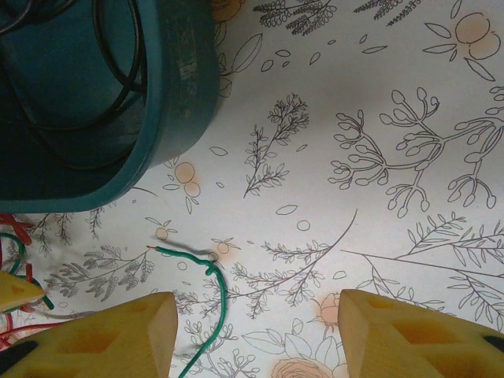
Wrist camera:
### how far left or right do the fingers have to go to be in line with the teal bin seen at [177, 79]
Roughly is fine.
Left 24 millimeters

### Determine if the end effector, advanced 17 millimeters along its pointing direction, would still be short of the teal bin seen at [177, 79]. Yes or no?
Yes

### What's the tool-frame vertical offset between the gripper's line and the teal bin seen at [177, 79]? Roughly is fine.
Up 62 millimeters

